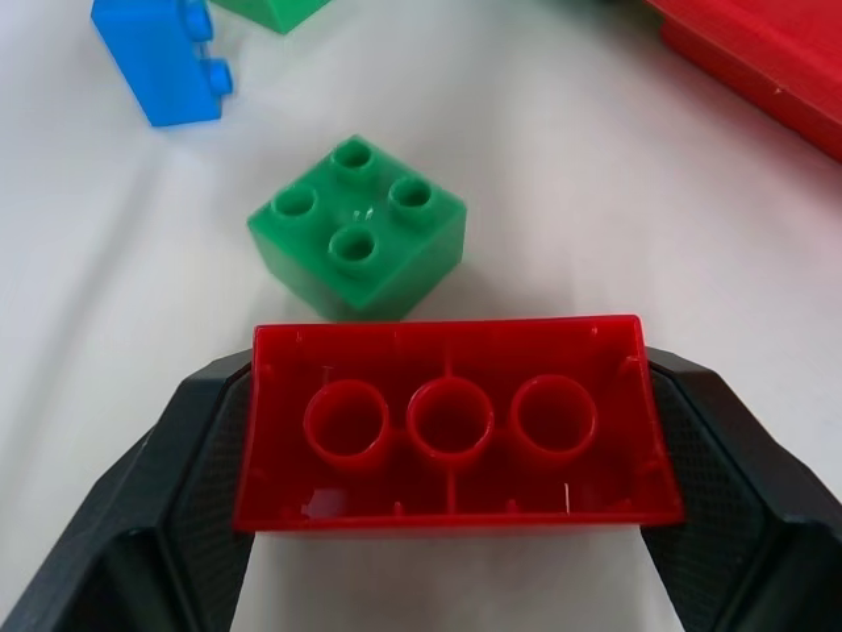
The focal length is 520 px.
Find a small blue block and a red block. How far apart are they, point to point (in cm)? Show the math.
Small blue block: at (155, 38), depth ≈ 12.6 cm
Red block: at (519, 424), depth ≈ 7.1 cm
Gap in the image plane ≈ 11.3 cm
Depth gap = 12.6 - 7.1 = 5.5 cm
Straight-line distance = √(gap in the image plane² + depth gap²) = √(11.3² + 5.5²) = 12.6 cm
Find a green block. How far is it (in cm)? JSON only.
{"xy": [361, 236], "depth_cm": 10.3}
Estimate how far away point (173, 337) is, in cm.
12.1
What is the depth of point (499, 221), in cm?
13.1
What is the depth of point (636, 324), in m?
0.078
